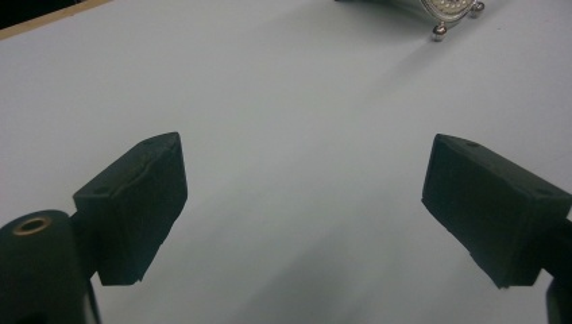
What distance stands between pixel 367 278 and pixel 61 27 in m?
0.397

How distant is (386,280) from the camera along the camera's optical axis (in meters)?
0.123

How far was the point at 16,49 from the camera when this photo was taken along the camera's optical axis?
29.2 cm

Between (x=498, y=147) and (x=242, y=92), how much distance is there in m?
0.167

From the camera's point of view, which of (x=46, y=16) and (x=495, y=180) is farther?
(x=46, y=16)

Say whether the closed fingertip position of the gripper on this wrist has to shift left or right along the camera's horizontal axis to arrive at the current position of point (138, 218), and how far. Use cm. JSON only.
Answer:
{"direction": "left", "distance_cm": 4.1}

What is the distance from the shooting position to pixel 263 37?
0.268m

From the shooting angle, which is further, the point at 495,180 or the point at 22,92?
the point at 22,92

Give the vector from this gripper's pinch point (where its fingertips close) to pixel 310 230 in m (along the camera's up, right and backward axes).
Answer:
(-0.037, 0.007, -0.032)

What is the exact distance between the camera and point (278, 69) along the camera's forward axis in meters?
0.232

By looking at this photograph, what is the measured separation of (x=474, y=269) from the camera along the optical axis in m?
0.123

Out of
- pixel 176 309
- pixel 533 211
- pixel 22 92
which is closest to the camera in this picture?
pixel 533 211

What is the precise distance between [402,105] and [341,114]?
4.1cm

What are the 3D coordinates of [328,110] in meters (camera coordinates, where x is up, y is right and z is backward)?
(0.035, 0.028, -0.196)

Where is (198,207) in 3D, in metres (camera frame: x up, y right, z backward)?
(-0.024, -0.046, -0.153)

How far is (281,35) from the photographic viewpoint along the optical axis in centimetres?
26.7

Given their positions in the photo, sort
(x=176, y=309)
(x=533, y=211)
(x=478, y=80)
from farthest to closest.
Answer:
(x=478, y=80)
(x=176, y=309)
(x=533, y=211)

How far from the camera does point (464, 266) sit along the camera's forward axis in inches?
4.88

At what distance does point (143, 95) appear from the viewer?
22.3 centimetres

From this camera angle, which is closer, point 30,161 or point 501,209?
point 501,209

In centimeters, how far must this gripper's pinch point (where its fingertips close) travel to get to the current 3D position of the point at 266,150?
7.1

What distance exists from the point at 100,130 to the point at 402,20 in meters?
0.268

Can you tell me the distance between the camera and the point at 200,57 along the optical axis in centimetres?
25.3

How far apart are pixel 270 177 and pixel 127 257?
10.0 cm

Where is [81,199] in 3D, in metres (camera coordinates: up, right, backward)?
(-0.008, -0.046, -0.065)

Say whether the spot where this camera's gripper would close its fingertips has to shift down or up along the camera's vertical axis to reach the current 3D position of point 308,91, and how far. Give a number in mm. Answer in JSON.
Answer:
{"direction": "up", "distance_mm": 47}

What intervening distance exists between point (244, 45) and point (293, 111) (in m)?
0.104
